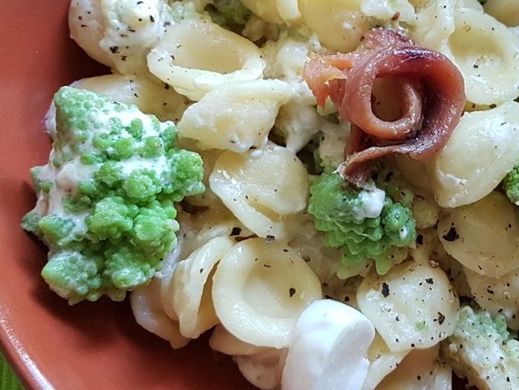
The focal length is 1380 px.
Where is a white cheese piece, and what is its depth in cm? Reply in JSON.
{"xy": [322, 375], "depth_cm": 30.3}
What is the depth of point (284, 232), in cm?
32.2
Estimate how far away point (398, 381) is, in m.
0.324
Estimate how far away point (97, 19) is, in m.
0.320
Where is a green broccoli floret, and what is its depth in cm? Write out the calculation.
Position in the image: (107, 195)
Opposite edges: (92, 299), (120, 104)
Size in pixels = sqrt((120 - 92)**2 + (299 - 104)**2) = 197 px
Physical size ~ 4.3 cm
Distance = focal length * physical size / size in pixels = 1380 * 4.3 / 197 = 30.1 cm
